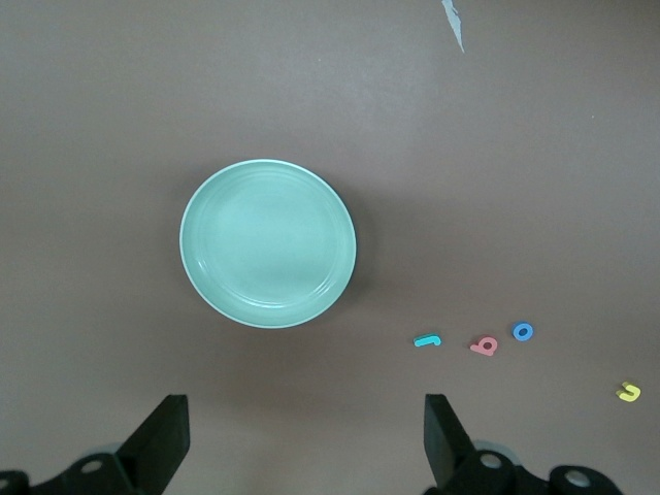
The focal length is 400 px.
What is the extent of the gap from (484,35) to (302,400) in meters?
0.485

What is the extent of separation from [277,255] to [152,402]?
0.279 m

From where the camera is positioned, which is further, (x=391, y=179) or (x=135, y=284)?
(x=135, y=284)

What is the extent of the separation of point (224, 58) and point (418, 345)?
403 mm

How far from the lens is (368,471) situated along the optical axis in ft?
1.889

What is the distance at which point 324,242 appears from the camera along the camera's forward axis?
46.8 centimetres

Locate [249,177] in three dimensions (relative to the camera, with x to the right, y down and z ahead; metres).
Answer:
(-0.093, -0.082, 0.443)

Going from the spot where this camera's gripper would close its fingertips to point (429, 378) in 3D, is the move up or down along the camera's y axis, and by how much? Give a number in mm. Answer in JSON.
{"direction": "down", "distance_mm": 106}

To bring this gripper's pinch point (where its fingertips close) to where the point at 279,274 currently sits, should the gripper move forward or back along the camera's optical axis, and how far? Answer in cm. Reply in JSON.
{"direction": "forward", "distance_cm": 31.5}

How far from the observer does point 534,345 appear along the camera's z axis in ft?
1.686

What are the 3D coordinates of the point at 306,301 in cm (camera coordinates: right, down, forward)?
(-3.2, 6.0, 48.2)

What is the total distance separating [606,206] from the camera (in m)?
0.460

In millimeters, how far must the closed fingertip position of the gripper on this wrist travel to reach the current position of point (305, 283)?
319

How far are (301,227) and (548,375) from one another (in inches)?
15.02

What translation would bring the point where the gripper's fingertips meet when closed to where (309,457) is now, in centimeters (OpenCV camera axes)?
(-2.3, 23.1, 40.3)

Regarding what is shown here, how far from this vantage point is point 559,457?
22.39 inches

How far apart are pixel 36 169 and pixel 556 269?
0.618m

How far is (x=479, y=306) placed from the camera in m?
0.497

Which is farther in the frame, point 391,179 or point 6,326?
point 6,326

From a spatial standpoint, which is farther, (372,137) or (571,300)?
(571,300)

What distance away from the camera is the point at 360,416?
0.546 meters

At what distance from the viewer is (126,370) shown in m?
0.524

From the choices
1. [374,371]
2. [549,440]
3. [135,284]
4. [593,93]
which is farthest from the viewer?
[549,440]

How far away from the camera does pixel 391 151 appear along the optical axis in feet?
1.451

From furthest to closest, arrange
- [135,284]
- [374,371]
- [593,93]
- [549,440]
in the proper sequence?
[549,440], [374,371], [135,284], [593,93]

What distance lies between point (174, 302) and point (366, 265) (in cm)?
24.2

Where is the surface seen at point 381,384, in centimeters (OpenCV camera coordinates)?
(6.4, 17.6, 53.1)
